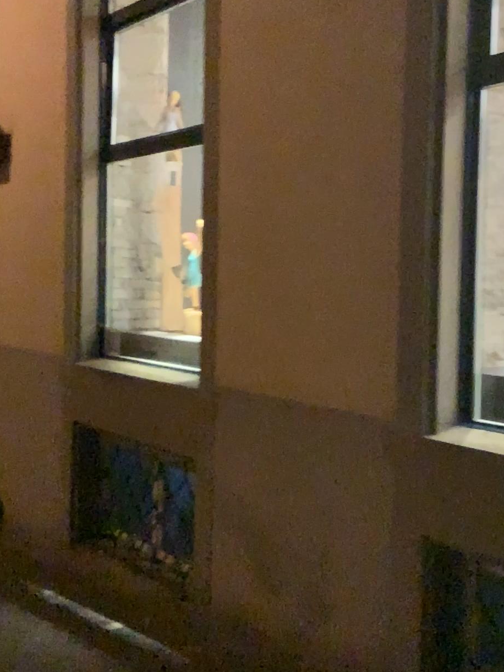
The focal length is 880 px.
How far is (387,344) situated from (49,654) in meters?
2.25

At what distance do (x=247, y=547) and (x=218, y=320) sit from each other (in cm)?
111

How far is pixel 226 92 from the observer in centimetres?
430

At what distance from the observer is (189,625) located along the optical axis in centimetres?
457

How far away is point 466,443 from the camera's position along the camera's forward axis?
3.15 metres

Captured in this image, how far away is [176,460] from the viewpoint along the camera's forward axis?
4.88m

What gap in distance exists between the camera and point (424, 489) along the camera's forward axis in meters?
3.31

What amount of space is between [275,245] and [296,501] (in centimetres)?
116

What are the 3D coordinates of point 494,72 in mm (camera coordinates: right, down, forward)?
(899, -975, 3210)

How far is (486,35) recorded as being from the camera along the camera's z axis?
3.28m

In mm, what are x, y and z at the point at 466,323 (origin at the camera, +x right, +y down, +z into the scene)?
(822, -45, 3373)

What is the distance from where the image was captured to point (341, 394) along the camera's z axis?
3.70 meters

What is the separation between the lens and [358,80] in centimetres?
357

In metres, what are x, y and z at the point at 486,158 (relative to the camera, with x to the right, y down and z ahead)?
(0.93, -0.70, 3.45)

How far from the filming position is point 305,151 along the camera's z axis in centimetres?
385
